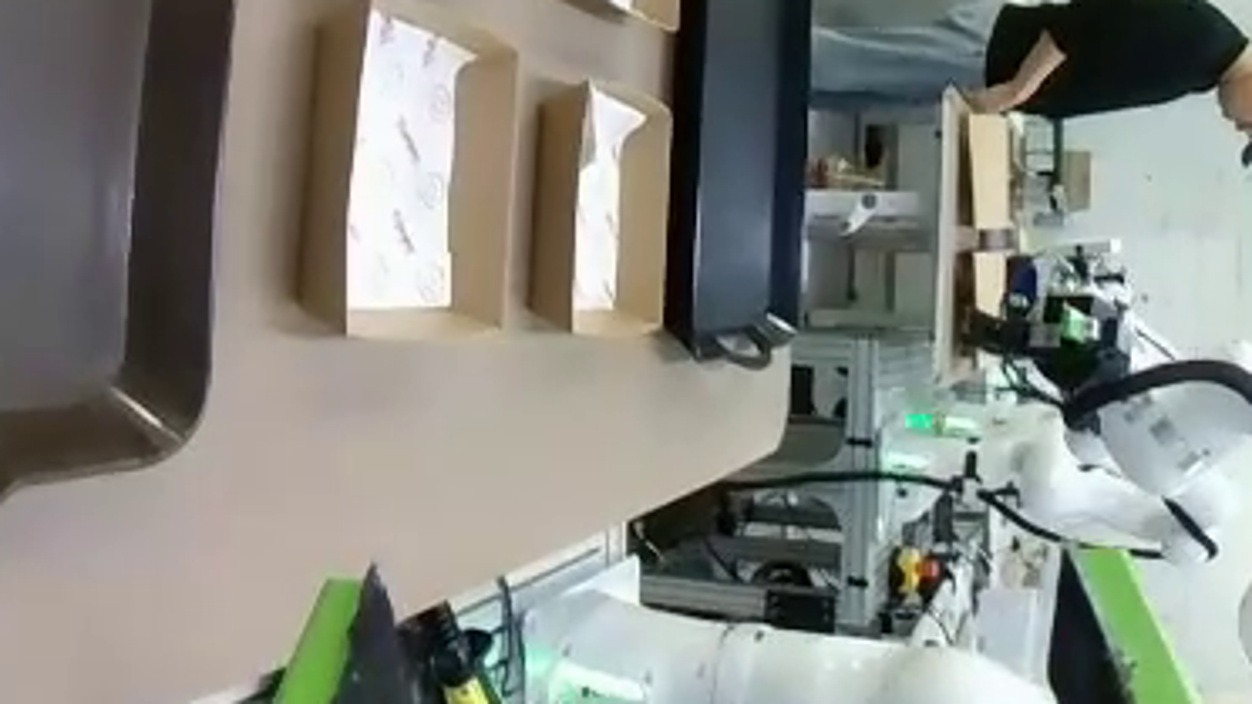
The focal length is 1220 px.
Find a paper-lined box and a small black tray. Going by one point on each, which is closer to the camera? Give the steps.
Paper-lined box: pixel (415, 89), depth: about 55.9 cm
Small black tray: pixel (738, 213), depth: about 100.5 cm
Comparison: 55.9 < 100.5
Answer: paper-lined box
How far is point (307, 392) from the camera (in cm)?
48.2
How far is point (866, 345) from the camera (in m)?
2.52
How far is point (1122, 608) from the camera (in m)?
0.12
